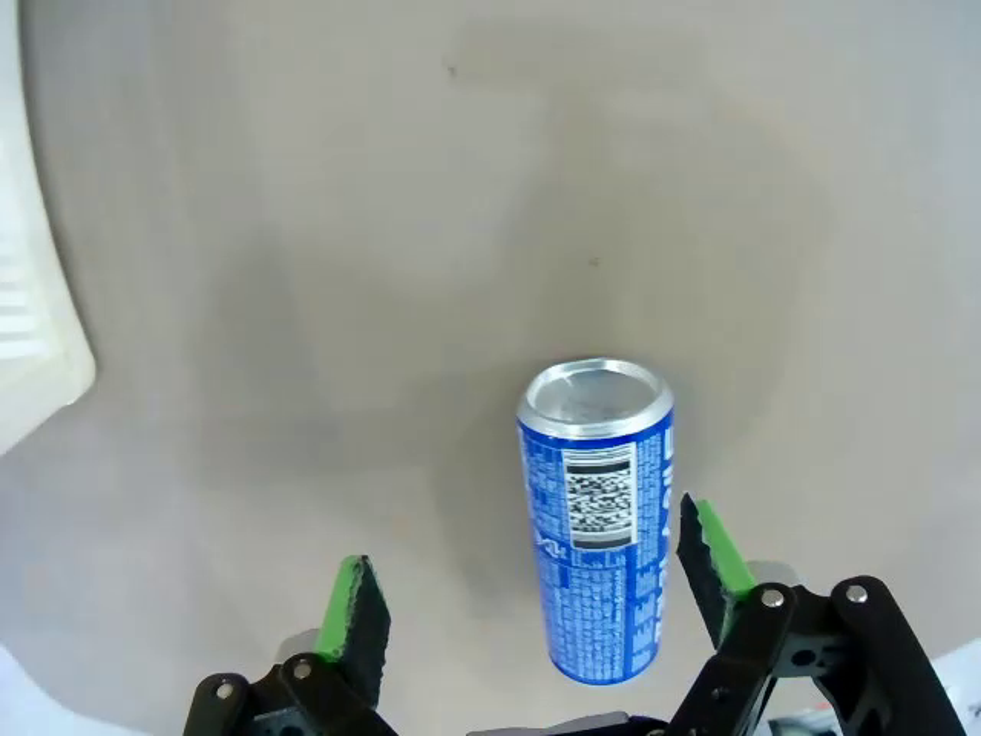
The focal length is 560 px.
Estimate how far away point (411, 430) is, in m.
0.220
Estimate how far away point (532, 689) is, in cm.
29.3
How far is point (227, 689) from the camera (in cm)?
8.1
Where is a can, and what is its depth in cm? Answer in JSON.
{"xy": [598, 414], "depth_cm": 17.0}
